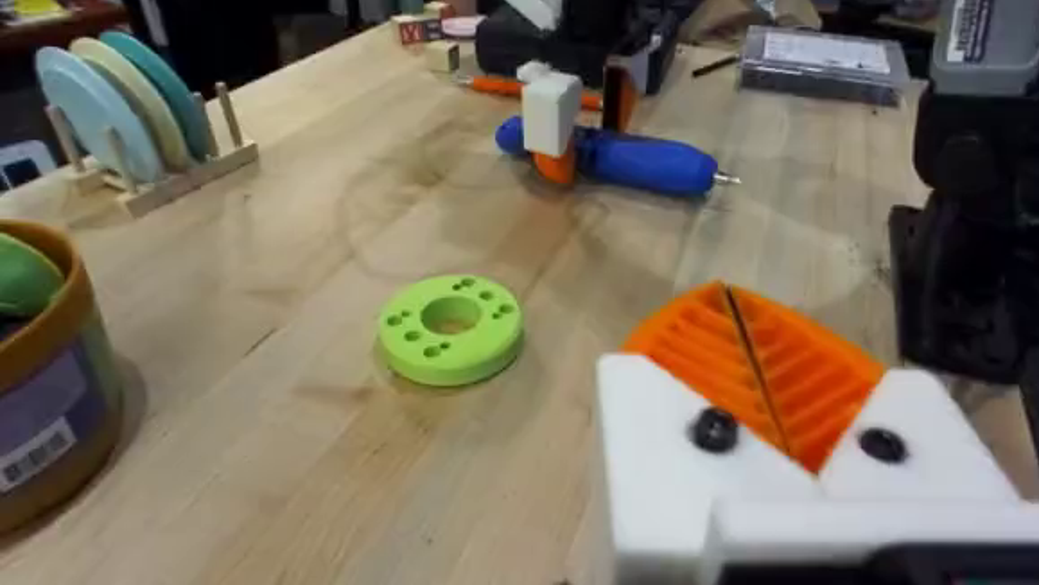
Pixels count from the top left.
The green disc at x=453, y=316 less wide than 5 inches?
Yes
